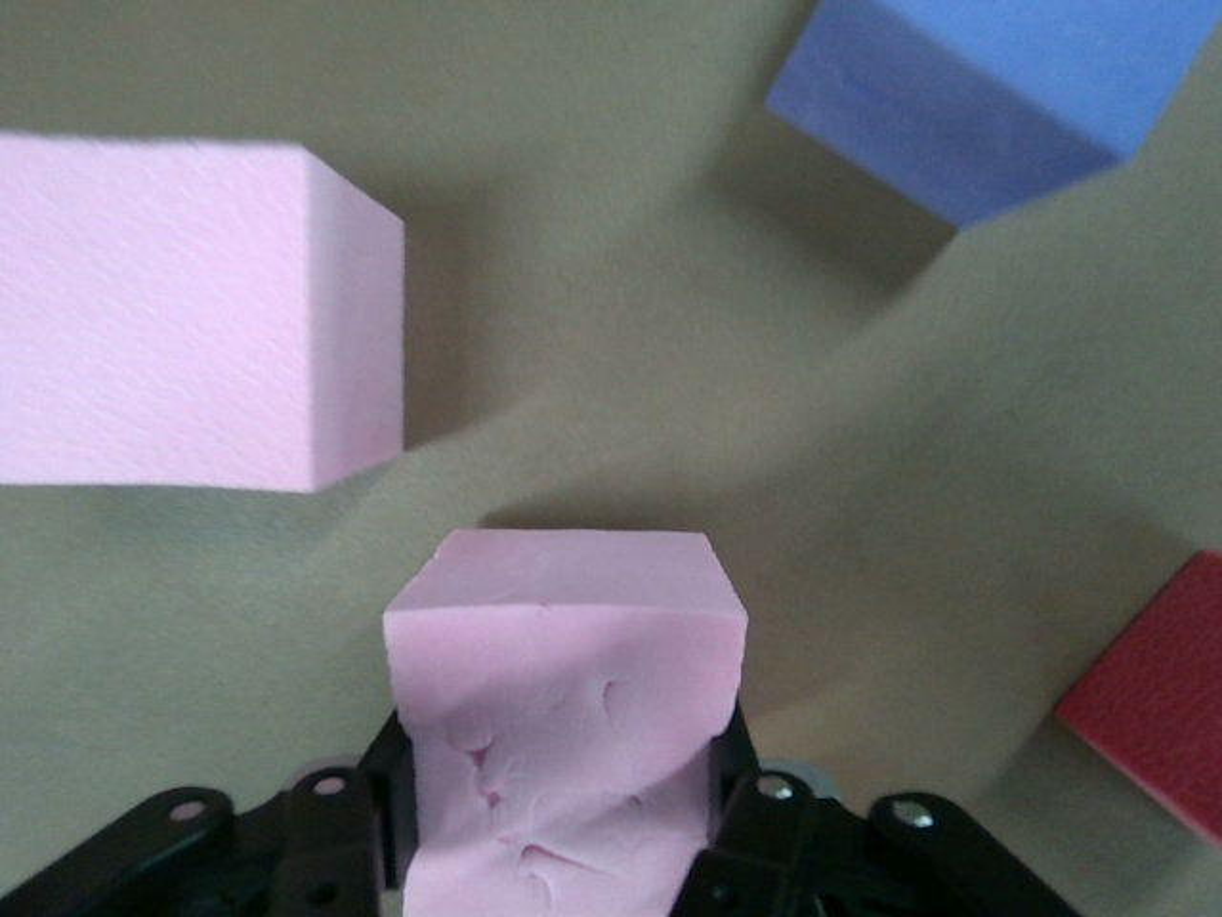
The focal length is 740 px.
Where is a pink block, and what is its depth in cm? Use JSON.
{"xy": [201, 295], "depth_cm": 12.7}
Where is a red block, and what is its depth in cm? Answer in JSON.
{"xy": [1148, 702], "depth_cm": 18.1}
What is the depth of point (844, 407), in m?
0.19
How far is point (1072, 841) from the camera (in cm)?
20.8
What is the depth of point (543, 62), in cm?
18.1
